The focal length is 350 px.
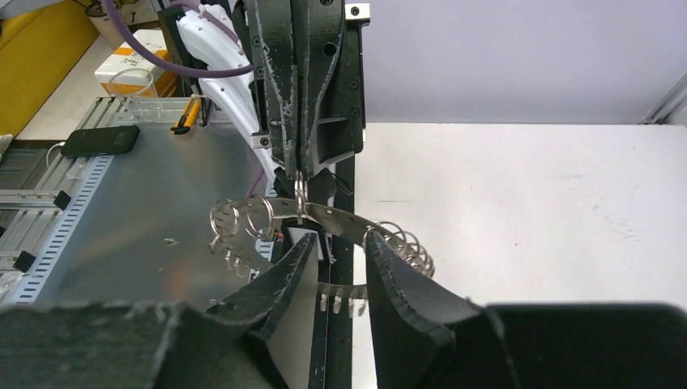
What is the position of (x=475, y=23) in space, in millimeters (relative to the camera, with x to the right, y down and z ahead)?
(235, -313, 624)

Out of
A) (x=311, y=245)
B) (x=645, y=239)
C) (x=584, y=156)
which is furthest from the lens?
(x=584, y=156)

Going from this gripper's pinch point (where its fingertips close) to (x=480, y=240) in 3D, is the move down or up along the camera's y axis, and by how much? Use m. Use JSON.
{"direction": "down", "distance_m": 0.054}

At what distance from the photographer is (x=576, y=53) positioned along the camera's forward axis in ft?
2.181

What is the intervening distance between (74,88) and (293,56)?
2430 mm

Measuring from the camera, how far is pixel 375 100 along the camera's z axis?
2.482 feet

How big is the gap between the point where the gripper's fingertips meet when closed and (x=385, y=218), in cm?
47.4

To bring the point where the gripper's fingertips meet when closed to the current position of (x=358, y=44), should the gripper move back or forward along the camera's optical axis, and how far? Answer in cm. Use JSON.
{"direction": "forward", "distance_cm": 8.5}

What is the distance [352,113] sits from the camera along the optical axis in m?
0.232

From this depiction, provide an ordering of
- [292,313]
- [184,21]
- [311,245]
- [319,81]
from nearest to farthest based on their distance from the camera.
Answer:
[292,313] < [311,245] < [319,81] < [184,21]

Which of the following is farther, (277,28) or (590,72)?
(590,72)

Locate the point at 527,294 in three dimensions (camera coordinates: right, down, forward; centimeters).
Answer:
(28.1, 14.9, 53.2)

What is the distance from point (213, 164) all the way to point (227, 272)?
242 millimetres

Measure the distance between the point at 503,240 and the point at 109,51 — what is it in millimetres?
2614

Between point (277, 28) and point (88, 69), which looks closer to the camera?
point (277, 28)

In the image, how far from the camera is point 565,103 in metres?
0.753

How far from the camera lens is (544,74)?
0.700m

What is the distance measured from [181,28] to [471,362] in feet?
1.580

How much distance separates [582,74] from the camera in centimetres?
69.9

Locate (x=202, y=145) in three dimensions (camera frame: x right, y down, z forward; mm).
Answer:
(-296, -108, 726)

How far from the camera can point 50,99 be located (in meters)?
1.957

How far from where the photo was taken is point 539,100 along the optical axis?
747mm

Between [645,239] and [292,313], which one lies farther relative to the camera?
[645,239]

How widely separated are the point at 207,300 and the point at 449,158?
50.6 cm

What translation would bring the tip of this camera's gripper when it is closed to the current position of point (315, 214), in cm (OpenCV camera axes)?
(-1.2, -1.0, 1.3)

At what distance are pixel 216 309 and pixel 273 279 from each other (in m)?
0.022

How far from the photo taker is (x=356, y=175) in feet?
2.209
